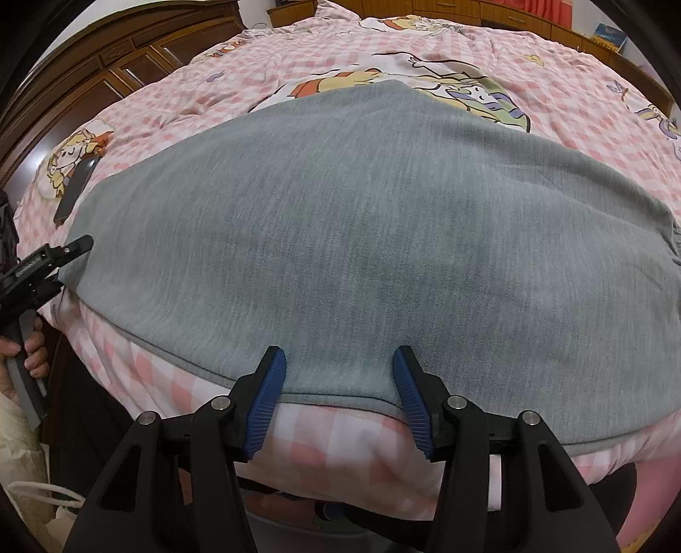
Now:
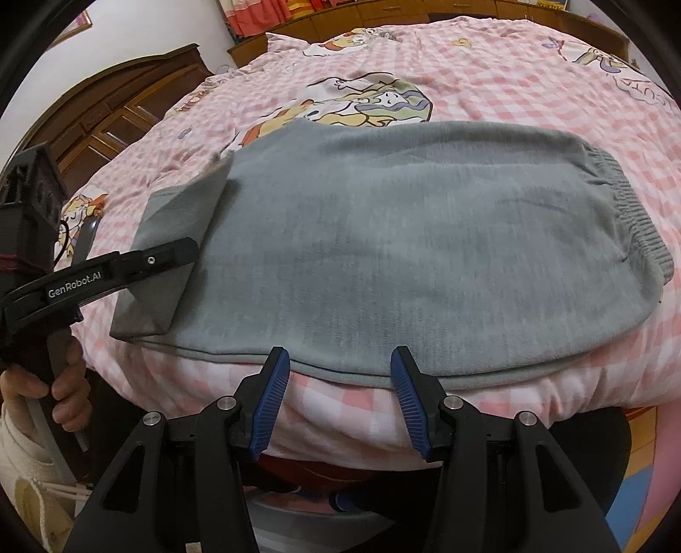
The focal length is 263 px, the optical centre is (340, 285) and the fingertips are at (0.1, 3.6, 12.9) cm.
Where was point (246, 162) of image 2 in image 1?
[318, 114]
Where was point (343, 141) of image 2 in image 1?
[466, 127]
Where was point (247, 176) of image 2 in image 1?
[322, 131]
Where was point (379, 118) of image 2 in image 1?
[482, 113]
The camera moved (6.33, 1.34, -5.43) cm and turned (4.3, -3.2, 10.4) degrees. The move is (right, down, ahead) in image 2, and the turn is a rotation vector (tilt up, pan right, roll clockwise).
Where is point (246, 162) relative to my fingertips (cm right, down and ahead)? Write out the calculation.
Match in image 1: (318, 114)
Lens distortion: too large to triangulate
Estimated depth: about 21.6 cm
Right of the camera: about -8.9 cm
Down from the camera: about -11.6 cm
From the fingertips = (right, down, depth) - fingertips = (-8.9, -11.6, 21.6) - (0.1, 3.6, 12.9) = (-9.0, -15.2, 8.7) cm
Is that point where the fingertips would close? no
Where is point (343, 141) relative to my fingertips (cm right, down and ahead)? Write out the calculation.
Match in image 1: (466, 127)
Lens distortion: too large to triangulate
Estimated depth: about 18.3 cm
Right of the camera: about 0.2 cm
Down from the camera: about -11.3 cm
From the fingertips = (right, down, depth) - fingertips = (0.2, -11.3, 18.3) - (0.1, 3.6, 12.9) = (0.1, -14.9, 5.4) cm
Is that point where the fingertips would close? no
